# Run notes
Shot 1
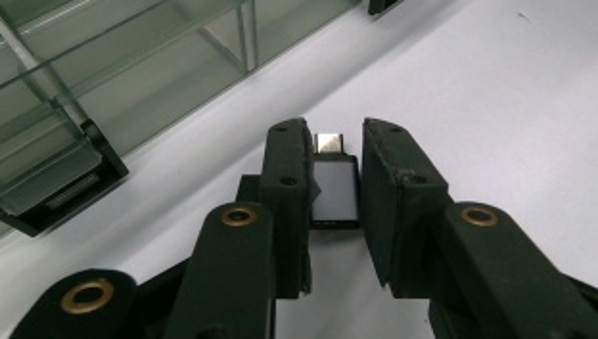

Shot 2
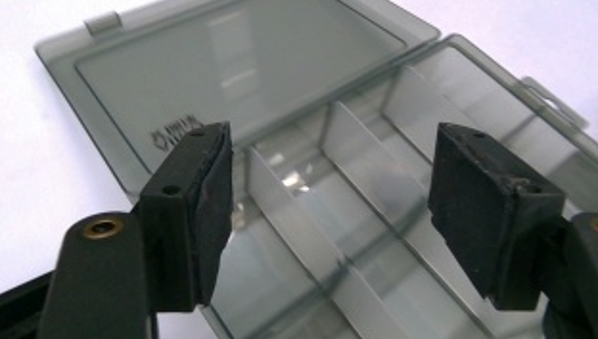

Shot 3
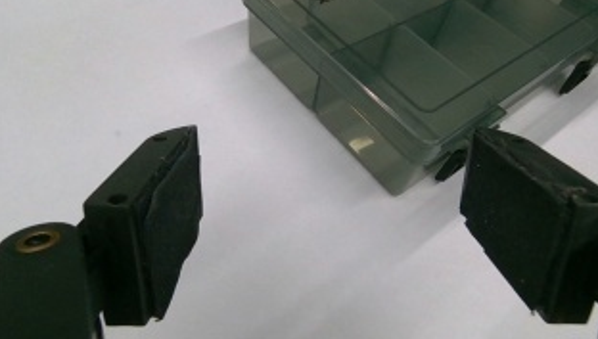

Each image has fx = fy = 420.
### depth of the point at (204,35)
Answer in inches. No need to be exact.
10

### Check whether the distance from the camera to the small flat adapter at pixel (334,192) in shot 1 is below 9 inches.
yes

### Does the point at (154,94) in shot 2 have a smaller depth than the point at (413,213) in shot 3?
no

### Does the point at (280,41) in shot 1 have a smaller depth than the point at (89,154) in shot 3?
yes

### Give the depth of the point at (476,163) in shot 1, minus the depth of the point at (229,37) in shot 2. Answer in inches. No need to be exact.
-6

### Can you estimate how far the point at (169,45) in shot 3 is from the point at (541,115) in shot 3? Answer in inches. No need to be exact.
9

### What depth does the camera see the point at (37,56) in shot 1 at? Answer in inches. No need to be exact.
5

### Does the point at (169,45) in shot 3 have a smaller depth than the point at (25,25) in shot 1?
no

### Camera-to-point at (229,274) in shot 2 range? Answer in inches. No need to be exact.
8

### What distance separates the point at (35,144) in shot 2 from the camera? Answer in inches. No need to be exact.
8

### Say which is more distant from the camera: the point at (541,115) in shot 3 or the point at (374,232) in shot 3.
point at (541,115) in shot 3

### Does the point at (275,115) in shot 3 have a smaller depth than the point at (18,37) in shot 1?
no

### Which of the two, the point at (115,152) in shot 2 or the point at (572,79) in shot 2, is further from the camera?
point at (572,79) in shot 2

